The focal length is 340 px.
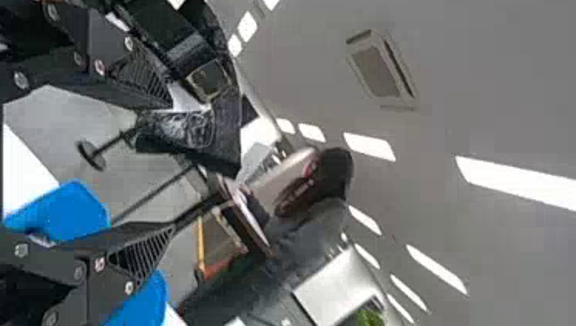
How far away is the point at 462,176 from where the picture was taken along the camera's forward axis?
3.28 metres

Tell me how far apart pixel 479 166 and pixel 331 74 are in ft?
7.32

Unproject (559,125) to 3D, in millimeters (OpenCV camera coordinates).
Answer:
(1623, -222, 2010)

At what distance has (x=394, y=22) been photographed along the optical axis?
9.092 ft

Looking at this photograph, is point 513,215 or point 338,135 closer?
point 513,215

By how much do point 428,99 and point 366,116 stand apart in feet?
4.35

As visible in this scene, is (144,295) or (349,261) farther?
(349,261)

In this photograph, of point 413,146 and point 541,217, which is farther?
point 413,146

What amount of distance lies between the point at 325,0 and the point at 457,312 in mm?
5427

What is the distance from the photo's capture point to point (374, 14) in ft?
9.63

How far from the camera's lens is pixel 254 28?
19.237 ft

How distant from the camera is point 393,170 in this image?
4.59 metres

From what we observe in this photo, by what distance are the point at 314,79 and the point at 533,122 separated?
127.49 inches

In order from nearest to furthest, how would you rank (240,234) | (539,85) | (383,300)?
(240,234), (539,85), (383,300)

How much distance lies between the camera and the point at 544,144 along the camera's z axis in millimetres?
2195

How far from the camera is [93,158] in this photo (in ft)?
9.63

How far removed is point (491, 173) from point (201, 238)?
368.3cm

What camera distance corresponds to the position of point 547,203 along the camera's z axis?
2.52 meters

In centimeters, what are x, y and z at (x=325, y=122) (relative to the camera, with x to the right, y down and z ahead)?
(63.3, -68.9, 577.2)

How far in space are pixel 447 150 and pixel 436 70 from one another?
2.918ft

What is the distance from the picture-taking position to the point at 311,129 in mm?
6733

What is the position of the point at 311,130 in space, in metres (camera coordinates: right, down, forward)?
(0.467, -0.659, 6.827)

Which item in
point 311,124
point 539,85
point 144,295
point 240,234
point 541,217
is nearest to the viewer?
point 144,295
